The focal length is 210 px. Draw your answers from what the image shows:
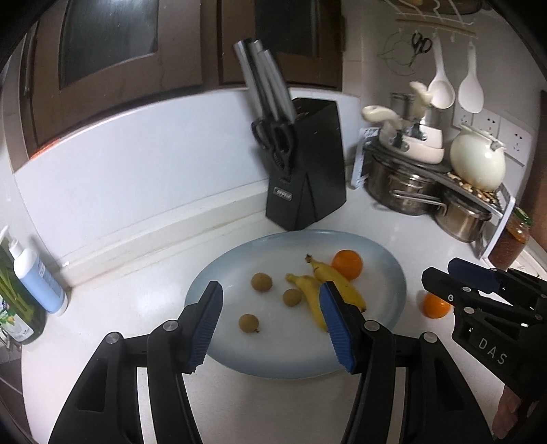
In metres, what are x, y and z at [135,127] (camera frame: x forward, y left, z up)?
(0.237, 0.202, 0.155)

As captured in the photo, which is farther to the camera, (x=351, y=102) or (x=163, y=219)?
(x=351, y=102)

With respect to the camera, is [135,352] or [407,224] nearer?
[135,352]

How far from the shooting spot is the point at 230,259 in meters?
0.307

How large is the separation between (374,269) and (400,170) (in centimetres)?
25.4

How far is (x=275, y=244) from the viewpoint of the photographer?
33.7 centimetres

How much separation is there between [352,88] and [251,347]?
632mm

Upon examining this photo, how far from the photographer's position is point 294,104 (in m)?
0.303

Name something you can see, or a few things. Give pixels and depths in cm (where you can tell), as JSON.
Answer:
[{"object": "pale blue oval plate", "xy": [239, 355], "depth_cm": 20.3}, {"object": "kettle", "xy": [477, 160]}, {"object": "jar", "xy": [510, 239]}, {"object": "black knife block", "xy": [304, 164], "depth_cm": 30.3}]

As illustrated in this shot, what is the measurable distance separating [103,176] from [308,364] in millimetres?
381

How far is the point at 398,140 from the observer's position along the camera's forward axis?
0.373 m

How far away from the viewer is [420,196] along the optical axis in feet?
1.241

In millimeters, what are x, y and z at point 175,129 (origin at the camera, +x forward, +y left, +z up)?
(276, 148, 159)

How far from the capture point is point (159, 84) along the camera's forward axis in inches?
9.26

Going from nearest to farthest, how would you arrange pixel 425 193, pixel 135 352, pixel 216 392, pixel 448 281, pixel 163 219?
pixel 135 352
pixel 448 281
pixel 216 392
pixel 163 219
pixel 425 193

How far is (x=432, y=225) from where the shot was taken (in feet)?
1.326

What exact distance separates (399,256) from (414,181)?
0.187 metres

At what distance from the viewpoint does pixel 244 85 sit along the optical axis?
0.348 m
